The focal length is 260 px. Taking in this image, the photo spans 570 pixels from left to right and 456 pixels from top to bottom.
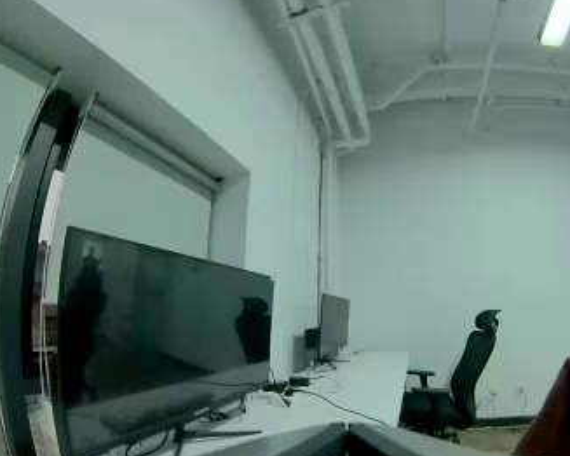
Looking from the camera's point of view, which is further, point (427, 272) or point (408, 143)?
point (408, 143)

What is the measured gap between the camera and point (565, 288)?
152.6 centimetres

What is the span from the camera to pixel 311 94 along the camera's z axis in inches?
87.53

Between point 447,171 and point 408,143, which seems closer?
point 447,171

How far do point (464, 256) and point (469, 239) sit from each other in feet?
0.588

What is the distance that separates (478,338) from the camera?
1411mm

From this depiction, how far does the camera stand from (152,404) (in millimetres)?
425

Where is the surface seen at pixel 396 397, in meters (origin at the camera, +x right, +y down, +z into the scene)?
(0.424, 0.664, 0.821)

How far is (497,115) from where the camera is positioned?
2309 mm

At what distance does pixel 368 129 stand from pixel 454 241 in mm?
1323

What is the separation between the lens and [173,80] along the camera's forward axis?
0.919 m

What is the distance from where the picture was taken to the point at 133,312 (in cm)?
44.5

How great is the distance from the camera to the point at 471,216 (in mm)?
2109

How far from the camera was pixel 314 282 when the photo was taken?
205.2 cm

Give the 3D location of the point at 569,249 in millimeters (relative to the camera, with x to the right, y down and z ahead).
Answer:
(2637, 24, 1612)

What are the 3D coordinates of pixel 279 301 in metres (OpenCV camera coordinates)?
(-0.038, 0.415, 1.464)

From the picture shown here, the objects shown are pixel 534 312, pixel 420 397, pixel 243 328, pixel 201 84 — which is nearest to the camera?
pixel 243 328

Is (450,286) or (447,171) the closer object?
(450,286)

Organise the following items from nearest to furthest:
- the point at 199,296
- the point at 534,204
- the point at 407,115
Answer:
1. the point at 199,296
2. the point at 534,204
3. the point at 407,115

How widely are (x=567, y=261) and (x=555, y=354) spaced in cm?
91.3

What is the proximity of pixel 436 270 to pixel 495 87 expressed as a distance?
209.2 centimetres

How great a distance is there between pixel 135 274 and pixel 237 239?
78.8 cm

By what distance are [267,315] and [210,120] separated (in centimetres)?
80.2
